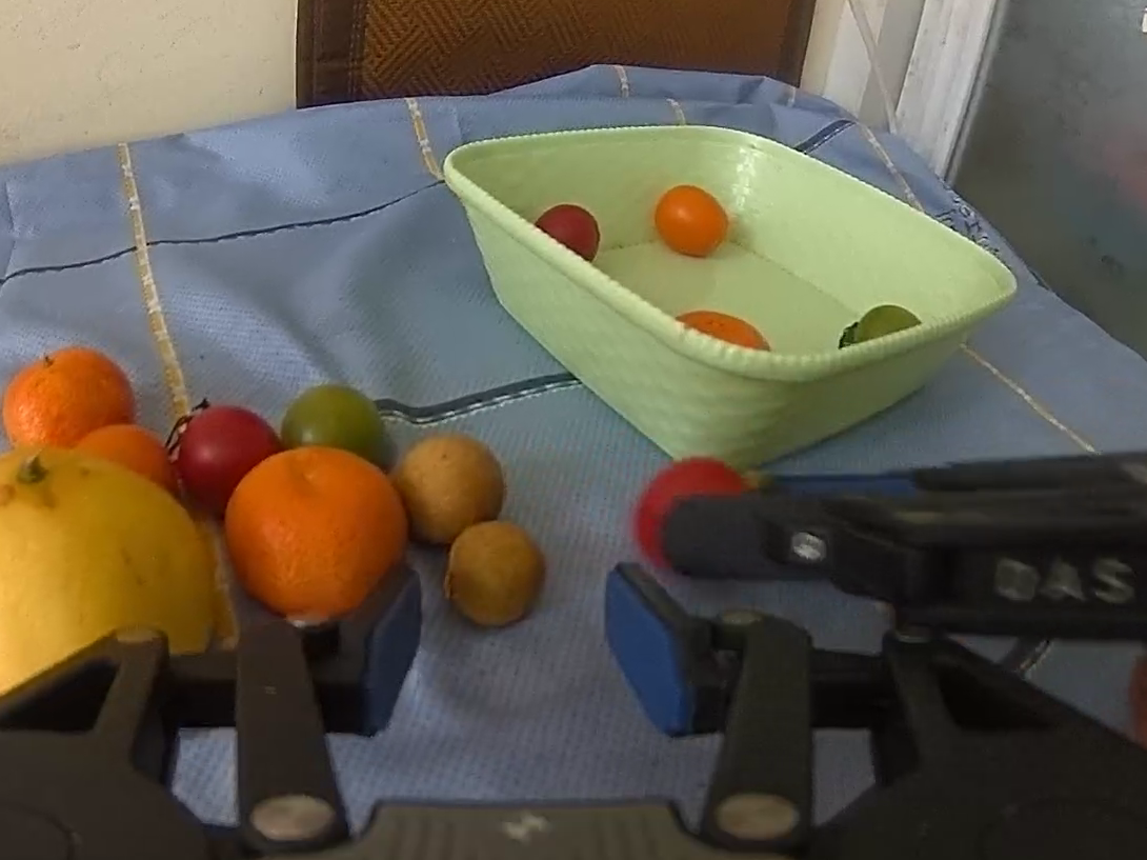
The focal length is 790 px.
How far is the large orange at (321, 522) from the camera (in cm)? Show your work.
Real span ≈ 4.1 cm
Edge pixels: (247, 593), (379, 468)
Apparent span = √((379 − 247)² + (593 − 468)²) = 182 px
Depth = focal length × real span ÷ apparent span = 790 × 4.1 ÷ 182 = 17.8 cm
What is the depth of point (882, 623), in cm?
18.8
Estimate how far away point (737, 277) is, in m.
0.336
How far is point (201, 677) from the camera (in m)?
0.091
